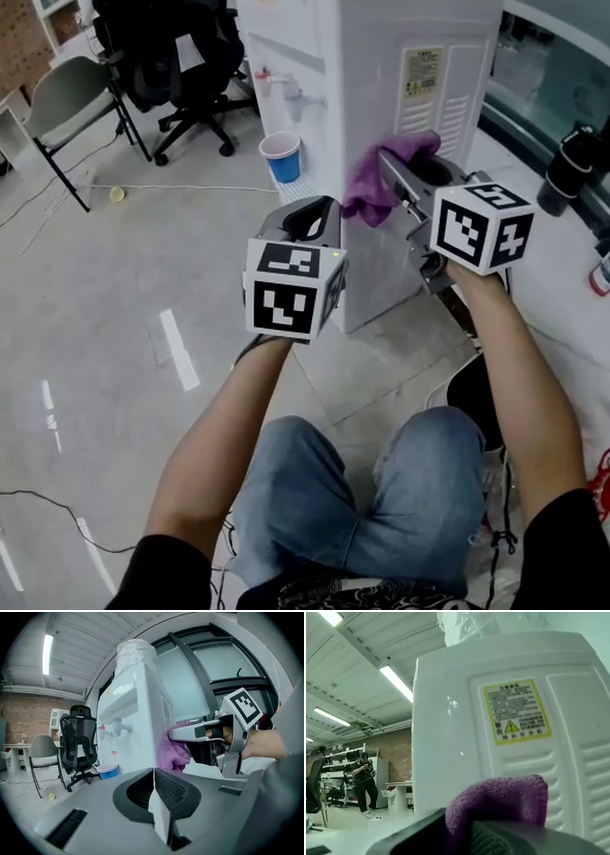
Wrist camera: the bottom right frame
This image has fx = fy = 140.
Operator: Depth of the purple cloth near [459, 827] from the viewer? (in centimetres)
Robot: 8.0 cm.
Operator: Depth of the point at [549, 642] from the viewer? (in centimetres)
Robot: 15.2 cm.
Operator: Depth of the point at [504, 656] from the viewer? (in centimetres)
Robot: 15.8 cm.
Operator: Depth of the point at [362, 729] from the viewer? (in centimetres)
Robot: 415.2 cm.
